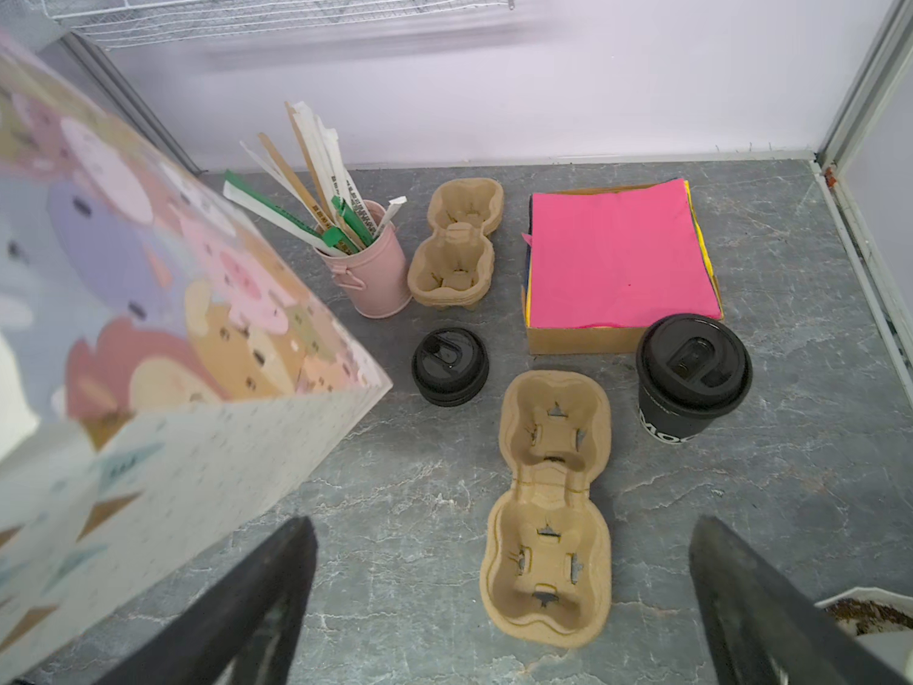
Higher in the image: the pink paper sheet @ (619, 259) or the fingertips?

the pink paper sheet @ (619, 259)

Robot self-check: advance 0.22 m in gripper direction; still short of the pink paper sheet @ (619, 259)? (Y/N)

Y

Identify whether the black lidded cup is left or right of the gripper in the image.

right

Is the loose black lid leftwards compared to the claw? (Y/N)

Y

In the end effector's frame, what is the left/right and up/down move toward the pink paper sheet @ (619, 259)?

right: 0.144 m; down: 0.081 m

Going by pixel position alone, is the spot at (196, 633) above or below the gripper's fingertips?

below

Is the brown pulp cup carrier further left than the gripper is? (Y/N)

N

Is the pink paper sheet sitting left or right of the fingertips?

right

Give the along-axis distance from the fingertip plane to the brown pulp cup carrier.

0.192 m

